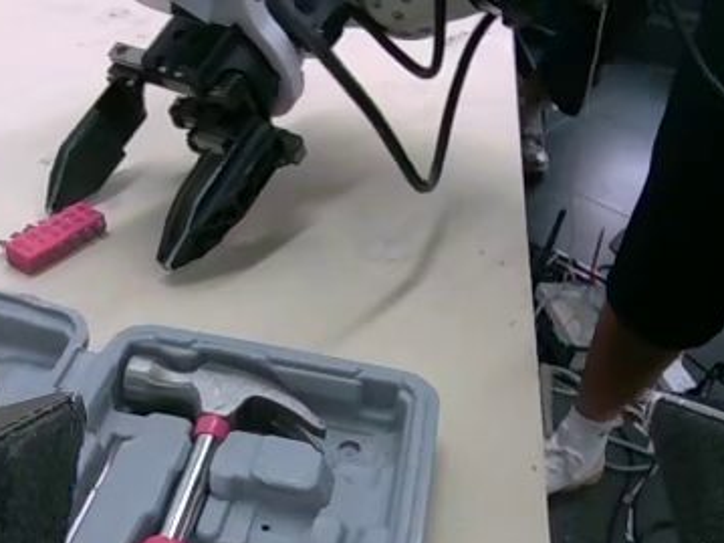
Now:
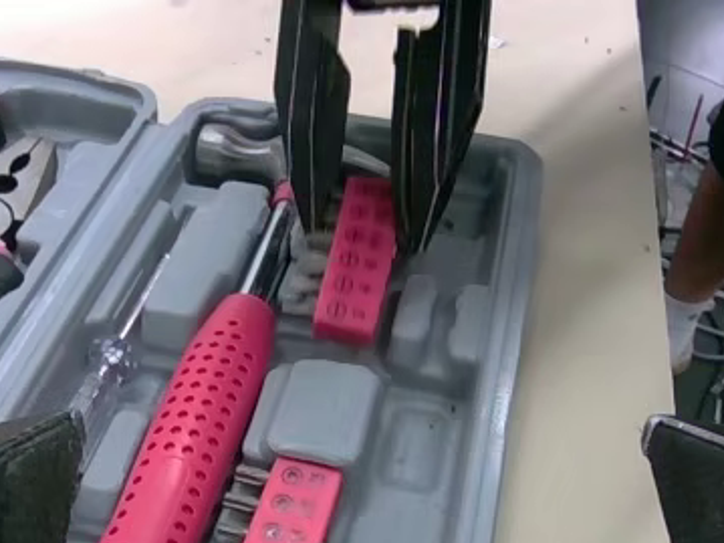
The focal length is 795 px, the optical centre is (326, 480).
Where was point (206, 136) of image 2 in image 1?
[134, 366]
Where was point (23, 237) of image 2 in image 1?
out of view
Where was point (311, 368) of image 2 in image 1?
out of view
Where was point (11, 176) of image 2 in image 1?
out of view
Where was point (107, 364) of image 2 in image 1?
out of view
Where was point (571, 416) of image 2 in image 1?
out of view
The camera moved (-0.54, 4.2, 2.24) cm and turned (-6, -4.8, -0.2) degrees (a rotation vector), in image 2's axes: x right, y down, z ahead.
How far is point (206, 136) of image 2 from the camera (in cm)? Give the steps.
Same point in image 1: (134, 366)
Lens distortion: small
Without the rotation = (134, 366) rotated by (6, 4.8, 0.2) degrees = (201, 281)
Shift in y = 281 - 136 = 145 px
Pixels from centre = 281 - 480 = -199 px
Depth = (focal length * move down - pixels from centre * move ahead) / shift = (795 * 4.2 - (-199) * 2.24) / 145 = (3339 - (-445.76)) / 145 = 3784.76 / 145 = 26.1 cm
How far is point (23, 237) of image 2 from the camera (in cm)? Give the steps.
Same point in image 1: out of view, so can't triangulate
Depth ~ 22.7 cm
